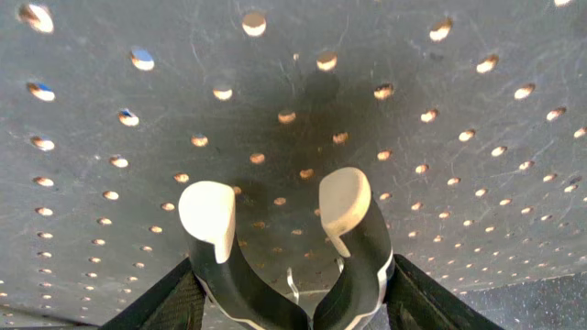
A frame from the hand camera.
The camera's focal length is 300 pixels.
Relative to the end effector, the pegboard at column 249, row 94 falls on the left.
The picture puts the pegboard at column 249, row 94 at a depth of 2.9 inches.
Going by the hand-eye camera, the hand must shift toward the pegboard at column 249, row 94 up.
